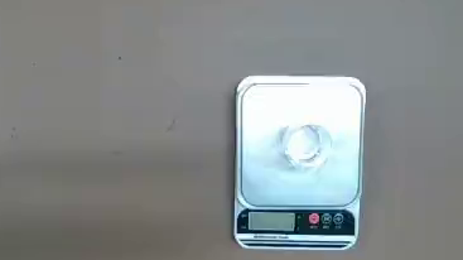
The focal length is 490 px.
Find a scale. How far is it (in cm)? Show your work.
Pixel: (299, 124)
Opposite edges: (298, 249), (301, 77)
Apparent size = √((301 − 298)² + (249 − 77)²) = 172 px
Actual size ≈ 20.1 cm
Distance = focal length × actual size ÷ apparent size = 490 × 20.1 ÷ 172 = 57.3 cm
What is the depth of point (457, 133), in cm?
57.3
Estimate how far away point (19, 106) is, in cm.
58.8
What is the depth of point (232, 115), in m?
0.581
